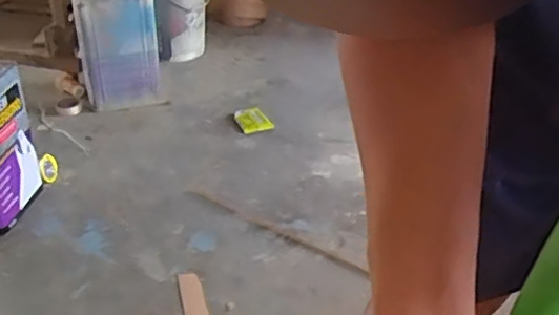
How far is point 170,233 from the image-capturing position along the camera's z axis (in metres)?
1.382

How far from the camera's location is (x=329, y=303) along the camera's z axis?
1.176 metres

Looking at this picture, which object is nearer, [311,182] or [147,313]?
[147,313]

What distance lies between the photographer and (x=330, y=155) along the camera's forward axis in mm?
1667

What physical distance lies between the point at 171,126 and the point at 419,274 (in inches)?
60.93

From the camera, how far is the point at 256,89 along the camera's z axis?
1996 millimetres

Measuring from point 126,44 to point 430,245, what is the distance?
1643 millimetres

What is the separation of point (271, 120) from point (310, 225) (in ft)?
1.653

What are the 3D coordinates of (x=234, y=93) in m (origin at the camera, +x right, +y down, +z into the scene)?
(-0.152, -0.200, 1.994)

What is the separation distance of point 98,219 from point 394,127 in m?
1.198

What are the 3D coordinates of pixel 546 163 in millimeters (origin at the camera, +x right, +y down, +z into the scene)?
(202, 7, 486)

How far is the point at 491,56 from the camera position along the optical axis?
0.372 m

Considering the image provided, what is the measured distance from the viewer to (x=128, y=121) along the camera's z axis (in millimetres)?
1859

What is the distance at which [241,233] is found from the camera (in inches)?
54.67

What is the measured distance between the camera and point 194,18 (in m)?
2.253

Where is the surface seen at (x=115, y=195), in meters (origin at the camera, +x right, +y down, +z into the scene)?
(-0.425, 0.099, 1.516)

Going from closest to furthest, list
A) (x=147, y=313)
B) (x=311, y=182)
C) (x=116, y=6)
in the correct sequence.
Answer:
(x=147, y=313) → (x=311, y=182) → (x=116, y=6)

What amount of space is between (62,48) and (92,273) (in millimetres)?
1048

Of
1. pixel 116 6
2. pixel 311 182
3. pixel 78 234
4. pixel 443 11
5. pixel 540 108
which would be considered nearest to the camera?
pixel 443 11

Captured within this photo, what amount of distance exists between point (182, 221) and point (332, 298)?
428 millimetres

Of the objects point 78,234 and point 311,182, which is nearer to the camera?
point 78,234

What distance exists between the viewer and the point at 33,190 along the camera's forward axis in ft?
4.844

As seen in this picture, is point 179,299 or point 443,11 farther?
point 179,299
